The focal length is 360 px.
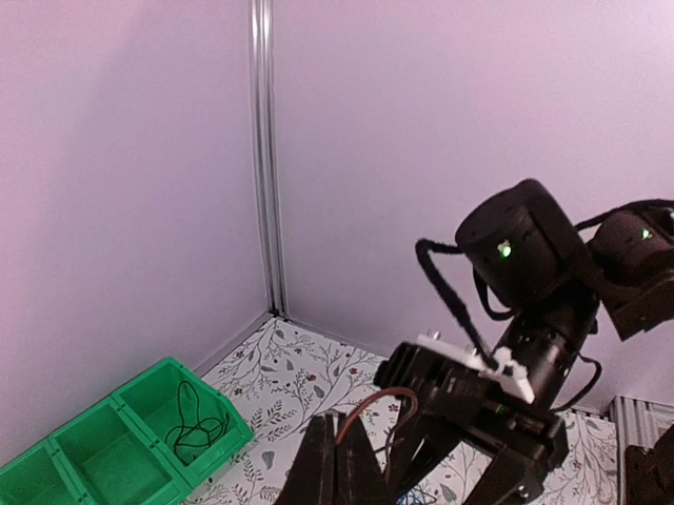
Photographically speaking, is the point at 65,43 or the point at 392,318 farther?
the point at 392,318

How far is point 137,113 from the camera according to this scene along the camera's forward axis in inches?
16.00

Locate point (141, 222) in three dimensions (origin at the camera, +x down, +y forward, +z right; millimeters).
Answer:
(-35, 458, -271)

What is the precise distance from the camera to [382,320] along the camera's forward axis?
67.6 cm

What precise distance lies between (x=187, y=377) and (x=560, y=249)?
498 millimetres

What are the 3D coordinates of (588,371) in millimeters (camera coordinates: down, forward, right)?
(219, 497, 448)

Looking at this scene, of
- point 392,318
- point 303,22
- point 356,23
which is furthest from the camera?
point 392,318

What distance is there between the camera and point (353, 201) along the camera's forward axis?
0.61 m

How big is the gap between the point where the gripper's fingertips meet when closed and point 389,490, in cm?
3.6

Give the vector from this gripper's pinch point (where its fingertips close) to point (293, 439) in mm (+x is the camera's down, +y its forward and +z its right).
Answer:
(229, 379, -60)

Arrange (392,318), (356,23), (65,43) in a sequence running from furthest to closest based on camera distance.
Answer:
(392,318), (356,23), (65,43)

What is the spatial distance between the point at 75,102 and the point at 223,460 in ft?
1.60

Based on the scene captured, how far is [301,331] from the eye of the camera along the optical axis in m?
0.70

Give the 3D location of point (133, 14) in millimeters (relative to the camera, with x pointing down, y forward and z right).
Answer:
(-302, 346, -259)

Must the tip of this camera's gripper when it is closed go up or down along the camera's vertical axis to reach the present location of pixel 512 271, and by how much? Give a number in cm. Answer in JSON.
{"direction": "up", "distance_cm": 3.7}

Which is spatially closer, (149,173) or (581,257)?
(581,257)

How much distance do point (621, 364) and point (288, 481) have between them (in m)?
0.67

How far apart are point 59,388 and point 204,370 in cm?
26.8

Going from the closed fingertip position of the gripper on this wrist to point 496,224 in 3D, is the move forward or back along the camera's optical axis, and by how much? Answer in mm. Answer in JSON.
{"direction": "forward", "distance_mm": 101}

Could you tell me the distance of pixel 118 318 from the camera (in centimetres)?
45.0

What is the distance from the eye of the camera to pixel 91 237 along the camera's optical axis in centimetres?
38.9

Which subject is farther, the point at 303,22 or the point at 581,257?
the point at 303,22

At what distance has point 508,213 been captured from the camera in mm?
193

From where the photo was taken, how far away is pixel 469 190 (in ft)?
1.65

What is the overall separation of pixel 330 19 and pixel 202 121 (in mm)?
259

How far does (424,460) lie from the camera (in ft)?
0.72

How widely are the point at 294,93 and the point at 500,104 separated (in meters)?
0.34
